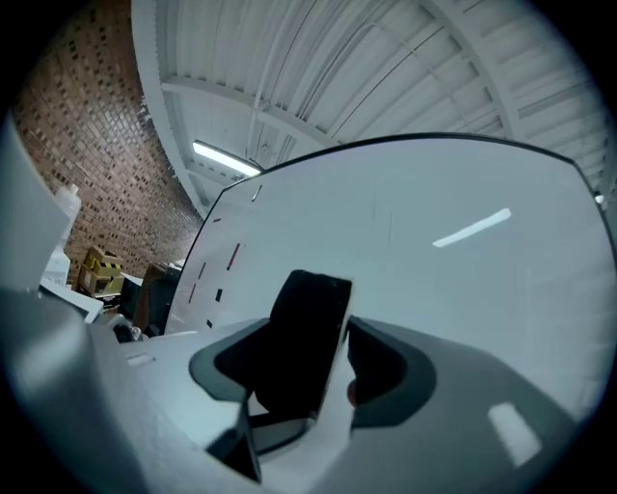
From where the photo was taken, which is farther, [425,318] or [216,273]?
[216,273]

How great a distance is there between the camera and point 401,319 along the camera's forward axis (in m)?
0.12

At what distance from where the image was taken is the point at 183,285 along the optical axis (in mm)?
429

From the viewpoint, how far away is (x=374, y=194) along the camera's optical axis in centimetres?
20.5

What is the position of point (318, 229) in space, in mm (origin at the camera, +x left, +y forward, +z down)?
(-15, 230, -25)

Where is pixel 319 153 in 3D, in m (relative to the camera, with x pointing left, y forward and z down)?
(-0.026, 0.330, -0.228)

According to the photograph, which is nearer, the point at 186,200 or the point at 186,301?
the point at 186,301

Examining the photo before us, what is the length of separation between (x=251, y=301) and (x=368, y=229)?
8.74 inches

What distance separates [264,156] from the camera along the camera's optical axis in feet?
6.12

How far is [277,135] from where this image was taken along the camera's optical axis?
4.932ft

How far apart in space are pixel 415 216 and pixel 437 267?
7.0cm

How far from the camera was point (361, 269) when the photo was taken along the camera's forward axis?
0.558ft

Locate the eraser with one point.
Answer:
(299,338)

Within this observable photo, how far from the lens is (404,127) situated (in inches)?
39.95

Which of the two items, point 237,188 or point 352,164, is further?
point 237,188

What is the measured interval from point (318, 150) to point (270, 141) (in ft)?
2.36

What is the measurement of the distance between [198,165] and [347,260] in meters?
3.50

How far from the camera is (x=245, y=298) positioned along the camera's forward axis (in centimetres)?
24.3
